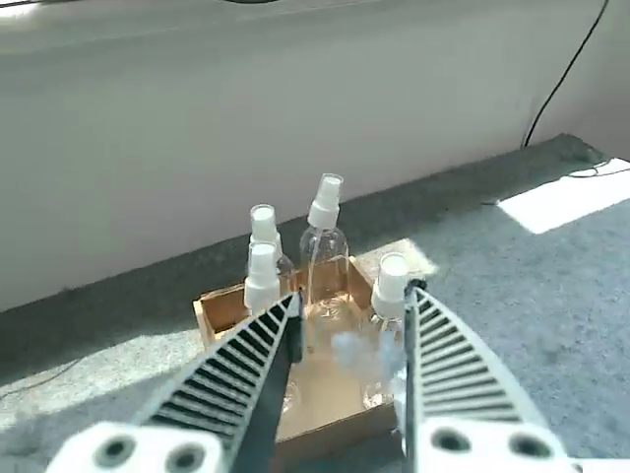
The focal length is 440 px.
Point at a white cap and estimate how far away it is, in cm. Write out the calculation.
Location: (325, 207)
Endpoints: (320, 227), (332, 174)
Span in pixels = √((332 − 320)² + (227 − 174)²) = 54 px
Physical span ≈ 4.3 cm
Depth = focal length × physical span ÷ span in pixels = 440 × 4.3 ÷ 54 = 35.0 cm
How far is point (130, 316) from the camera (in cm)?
43.4
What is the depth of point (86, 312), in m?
0.44
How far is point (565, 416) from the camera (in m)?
0.33
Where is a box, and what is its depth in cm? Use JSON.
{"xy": [311, 436], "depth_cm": 29.3}
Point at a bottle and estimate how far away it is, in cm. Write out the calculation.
Location: (322, 241)
Endpoints: (300, 247), (347, 247)
Span in pixels = 347 − 300 = 47 px
Physical span ≈ 4.0 cm
Depth = focal length × physical span ÷ span in pixels = 440 × 4.0 ÷ 47 = 37.4 cm
